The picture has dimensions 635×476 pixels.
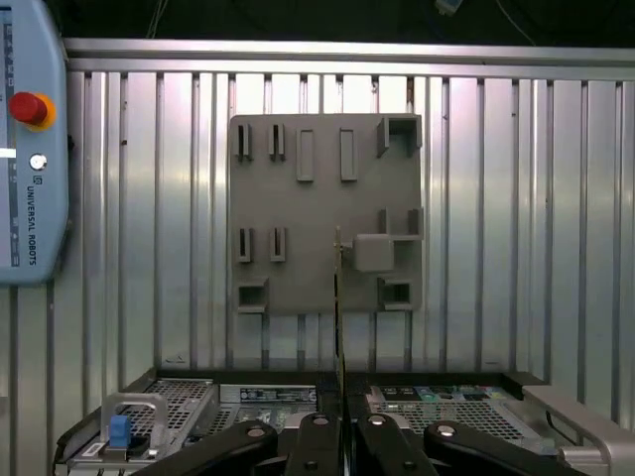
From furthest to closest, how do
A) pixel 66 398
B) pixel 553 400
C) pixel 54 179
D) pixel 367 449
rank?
pixel 66 398, pixel 54 179, pixel 553 400, pixel 367 449

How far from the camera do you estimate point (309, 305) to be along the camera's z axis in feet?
1.412

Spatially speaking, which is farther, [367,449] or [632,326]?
[632,326]

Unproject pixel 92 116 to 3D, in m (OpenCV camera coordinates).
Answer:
(-0.250, -0.141, 0.432)

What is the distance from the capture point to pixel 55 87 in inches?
15.28

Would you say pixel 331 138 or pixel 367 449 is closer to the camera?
pixel 367 449

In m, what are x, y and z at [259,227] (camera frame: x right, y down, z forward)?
(-0.063, -0.017, 0.427)

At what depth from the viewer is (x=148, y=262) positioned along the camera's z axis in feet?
1.422

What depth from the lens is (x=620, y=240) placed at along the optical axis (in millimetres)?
440

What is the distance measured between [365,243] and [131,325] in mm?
295

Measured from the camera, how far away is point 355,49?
1.428ft

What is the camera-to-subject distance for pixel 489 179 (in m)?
0.439

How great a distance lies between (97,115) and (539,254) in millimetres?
518

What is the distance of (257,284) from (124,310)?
0.164 metres

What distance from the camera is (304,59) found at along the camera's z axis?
44.0 centimetres

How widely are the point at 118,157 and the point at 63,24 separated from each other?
1178 millimetres

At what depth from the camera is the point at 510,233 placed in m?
0.439
